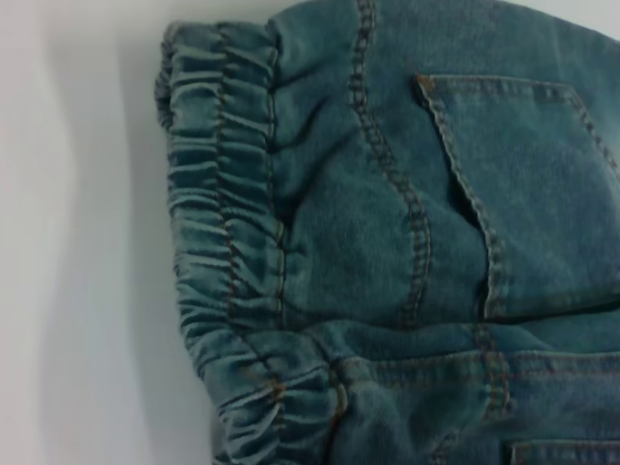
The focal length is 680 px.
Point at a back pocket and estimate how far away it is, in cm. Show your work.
Location: (545, 187)
Edges: (508, 79), (574, 309)
Span in the image = √((574 - 508)² + (309 - 79)²) = 239 px
True span ≈ 11.1 cm
Distance = focal length · true span / span in the image = 680 · 11.1 / 239 = 31.6 cm
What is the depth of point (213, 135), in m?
0.23
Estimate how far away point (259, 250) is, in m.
0.23
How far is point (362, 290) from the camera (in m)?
0.24
